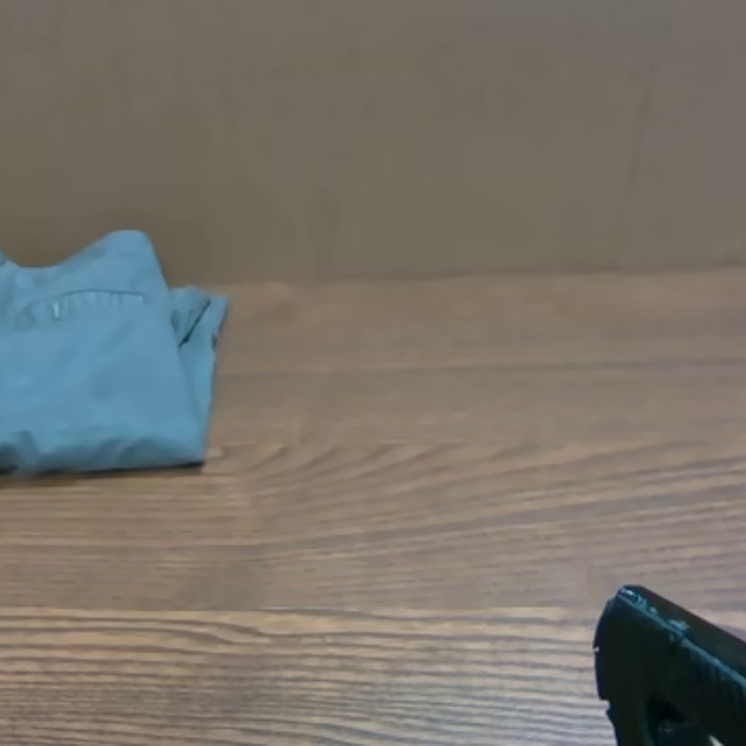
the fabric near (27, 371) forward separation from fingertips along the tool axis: 32.2 cm
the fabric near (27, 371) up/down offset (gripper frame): 11.8 cm down
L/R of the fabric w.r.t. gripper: left
